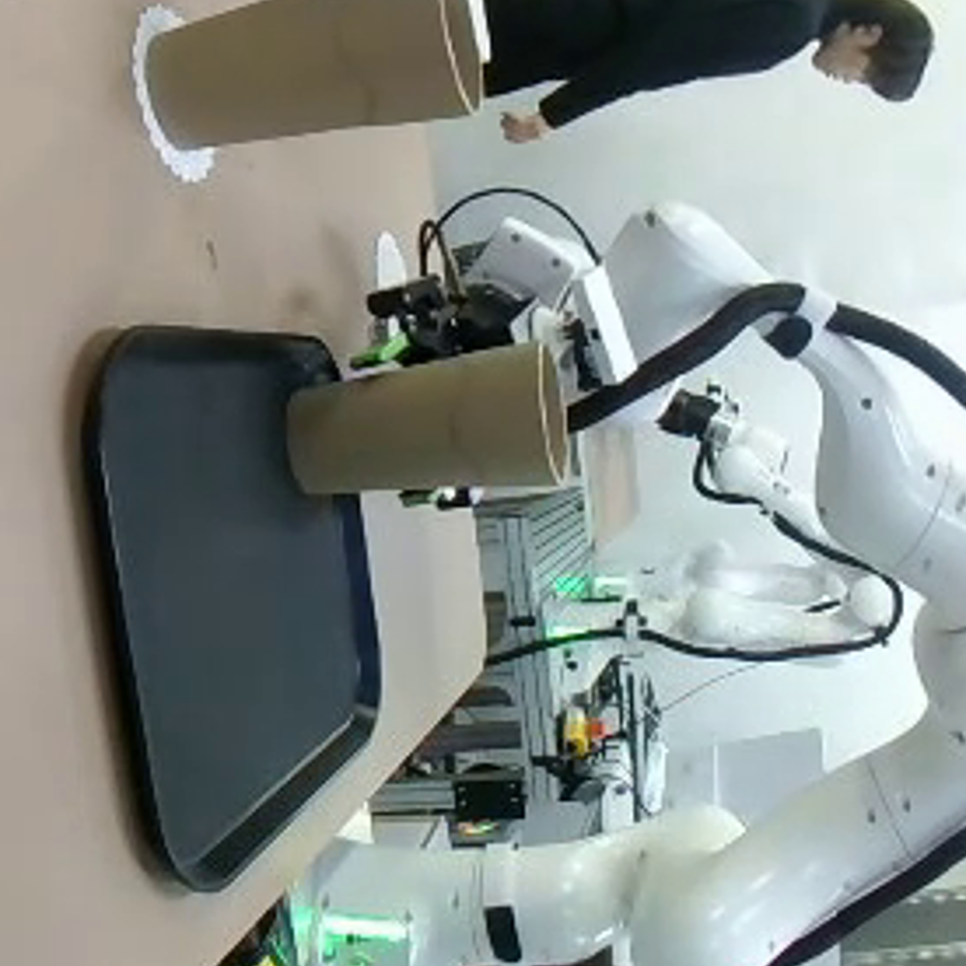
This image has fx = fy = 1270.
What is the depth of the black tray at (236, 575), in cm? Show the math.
Real size ≈ 26.0 cm
Edges: (200, 331), (274, 833)
Apparent size = √((274 - 200)² + (833 - 331)²) = 507 px
Distance = focal length · real size / apparent size = 1270 · 26.0 / 507 = 65.1 cm
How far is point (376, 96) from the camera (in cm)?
58.2
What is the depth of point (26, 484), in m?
0.475
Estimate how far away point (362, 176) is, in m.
0.939
